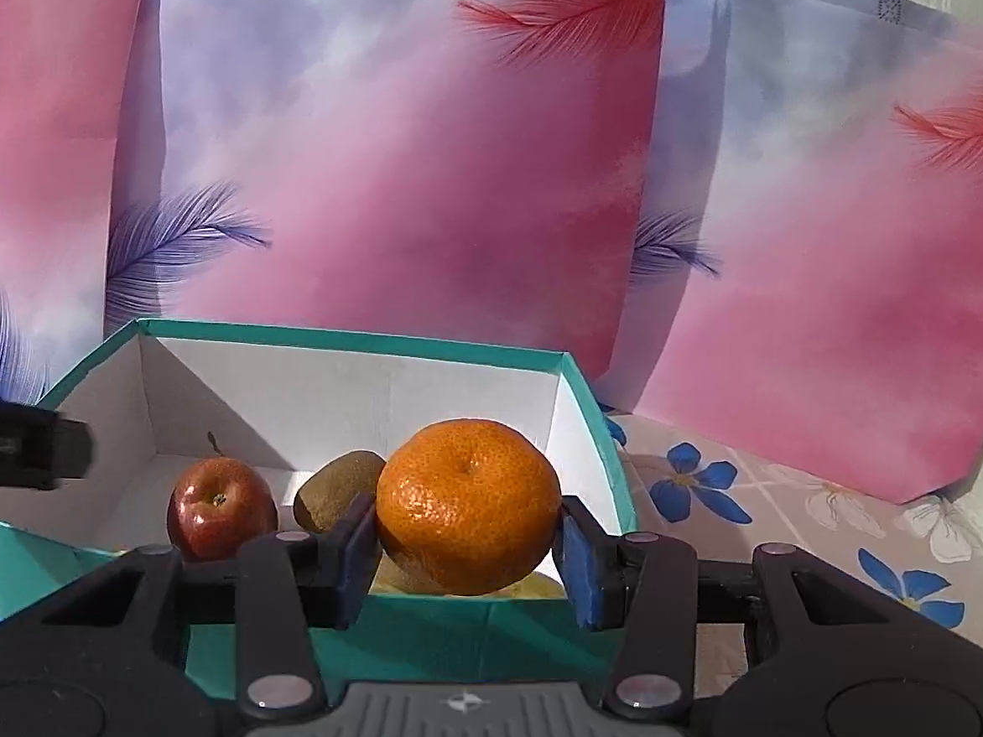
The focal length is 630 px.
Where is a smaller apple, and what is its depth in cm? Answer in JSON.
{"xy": [221, 506], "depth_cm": 30.9}
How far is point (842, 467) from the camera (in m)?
0.449
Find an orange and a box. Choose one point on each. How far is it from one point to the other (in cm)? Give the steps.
Orange: at (467, 495), depth: about 11.9 cm
Box: at (286, 400), depth: about 39.6 cm
Offset across the image: about 11.6 cm
Depth offset = 39.6 - 11.9 = 27.7 cm
Total distance = sqrt(offset across the image^2 + depth offset^2) = sqrt(11.6^2 + 27.7^2) = 30.0 cm
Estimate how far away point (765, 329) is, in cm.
46.5
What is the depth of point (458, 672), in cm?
21.2
